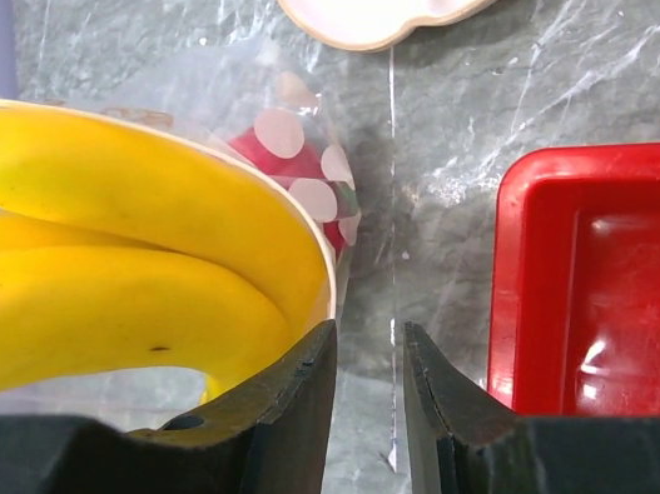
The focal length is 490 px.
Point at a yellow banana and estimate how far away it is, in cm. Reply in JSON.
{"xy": [59, 309], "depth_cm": 12.1}
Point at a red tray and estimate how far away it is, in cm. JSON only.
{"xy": [635, 272], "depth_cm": 24.5}
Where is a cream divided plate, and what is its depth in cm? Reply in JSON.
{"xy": [366, 14], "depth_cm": 29.3}
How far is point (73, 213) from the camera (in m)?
0.132
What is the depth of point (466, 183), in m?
0.292
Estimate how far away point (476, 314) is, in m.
0.295
